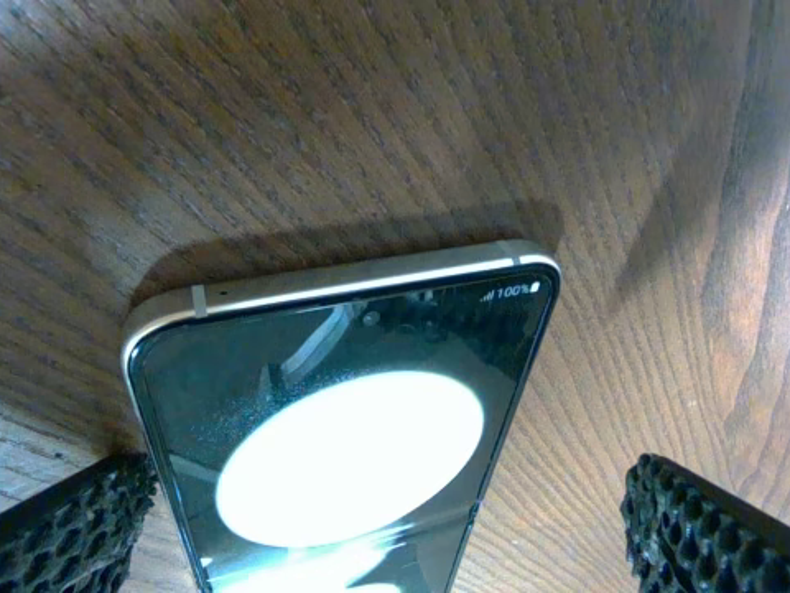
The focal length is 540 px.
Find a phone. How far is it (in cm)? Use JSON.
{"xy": [326, 379], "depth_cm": 8.9}
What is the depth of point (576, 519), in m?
0.193
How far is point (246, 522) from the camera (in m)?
0.106
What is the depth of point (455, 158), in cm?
8.0
